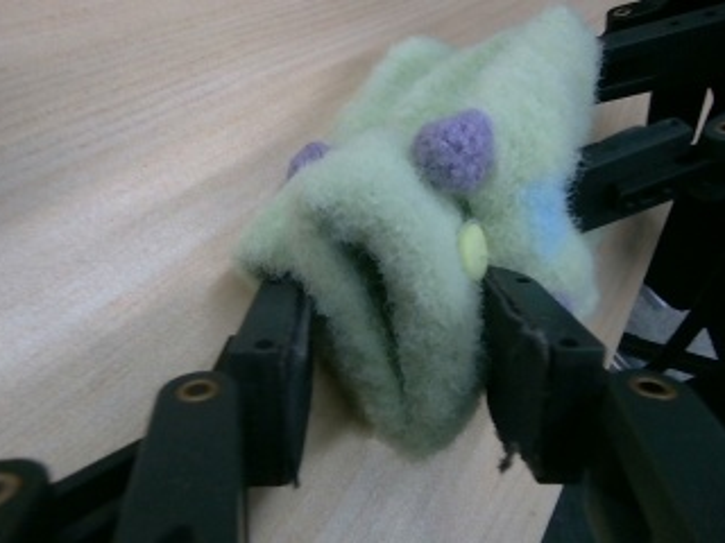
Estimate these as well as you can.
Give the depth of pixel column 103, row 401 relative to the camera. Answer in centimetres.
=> The depth is 8.8 centimetres.
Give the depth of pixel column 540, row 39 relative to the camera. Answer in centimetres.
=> The depth is 12.8 centimetres.
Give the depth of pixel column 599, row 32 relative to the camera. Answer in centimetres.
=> The depth is 27.9 centimetres.
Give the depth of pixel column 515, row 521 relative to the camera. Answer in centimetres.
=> The depth is 12.3 centimetres.
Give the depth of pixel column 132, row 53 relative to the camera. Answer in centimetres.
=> The depth is 11.9 centimetres.
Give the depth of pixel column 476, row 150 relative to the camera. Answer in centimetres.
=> The depth is 10.0 centimetres.
